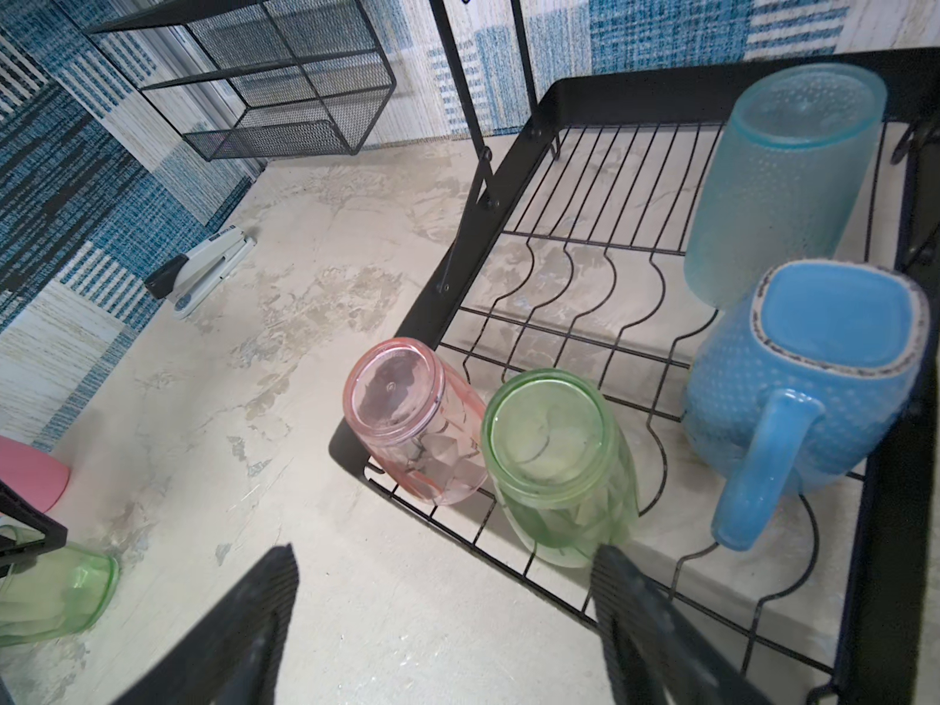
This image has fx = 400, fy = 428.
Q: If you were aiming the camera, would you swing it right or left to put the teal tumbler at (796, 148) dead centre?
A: right
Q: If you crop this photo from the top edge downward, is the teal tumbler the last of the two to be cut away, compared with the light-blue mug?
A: no
